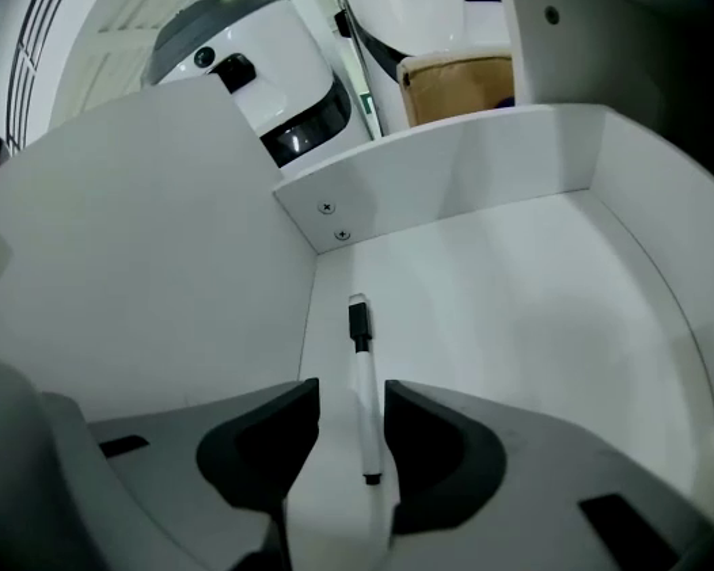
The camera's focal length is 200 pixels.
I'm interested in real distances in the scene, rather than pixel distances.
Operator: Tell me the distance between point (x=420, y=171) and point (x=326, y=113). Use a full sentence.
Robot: Point (x=420, y=171) and point (x=326, y=113) sit about 19.4 in from each other.
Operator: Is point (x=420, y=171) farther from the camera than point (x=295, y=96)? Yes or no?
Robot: no
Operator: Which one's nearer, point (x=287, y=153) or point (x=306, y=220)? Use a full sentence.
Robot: Depth-wise, of point (x=287, y=153) and point (x=306, y=220), the nearer is point (x=306, y=220).
